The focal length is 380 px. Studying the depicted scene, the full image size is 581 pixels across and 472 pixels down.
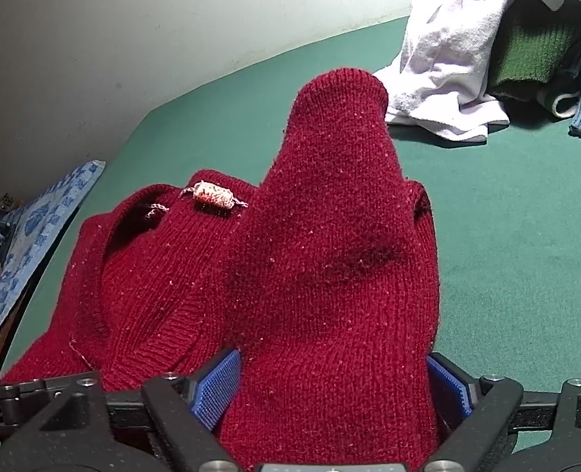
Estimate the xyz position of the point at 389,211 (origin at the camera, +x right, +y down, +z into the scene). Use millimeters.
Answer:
(33, -8, 124)

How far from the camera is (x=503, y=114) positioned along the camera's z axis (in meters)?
0.231

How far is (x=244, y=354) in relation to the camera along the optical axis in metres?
0.135

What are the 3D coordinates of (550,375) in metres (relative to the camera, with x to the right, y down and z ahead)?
(0.108, 0.057, 0.125)

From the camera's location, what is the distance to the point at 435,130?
24.8 cm

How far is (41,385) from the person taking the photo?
0.120m

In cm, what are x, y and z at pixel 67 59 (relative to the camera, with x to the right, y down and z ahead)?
(-42.7, -33.6, 57.8)

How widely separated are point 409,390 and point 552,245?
0.412 ft

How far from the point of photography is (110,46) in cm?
55.8

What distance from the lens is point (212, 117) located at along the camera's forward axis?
0.471 m

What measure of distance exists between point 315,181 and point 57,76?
28.87 inches

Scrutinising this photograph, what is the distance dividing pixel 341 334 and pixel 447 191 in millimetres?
140

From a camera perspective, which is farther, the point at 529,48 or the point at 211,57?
the point at 211,57

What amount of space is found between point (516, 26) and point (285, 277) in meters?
0.244

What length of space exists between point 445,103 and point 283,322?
196mm

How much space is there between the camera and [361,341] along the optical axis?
0.376 feet

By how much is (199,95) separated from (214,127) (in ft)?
0.539

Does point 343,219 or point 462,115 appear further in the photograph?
point 462,115

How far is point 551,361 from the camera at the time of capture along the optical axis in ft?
0.422

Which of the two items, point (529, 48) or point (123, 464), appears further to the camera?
point (529, 48)

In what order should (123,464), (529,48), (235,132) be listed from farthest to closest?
(235,132) > (529,48) > (123,464)

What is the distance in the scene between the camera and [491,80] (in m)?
0.232

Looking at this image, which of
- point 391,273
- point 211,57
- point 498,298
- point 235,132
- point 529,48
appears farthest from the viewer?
point 211,57
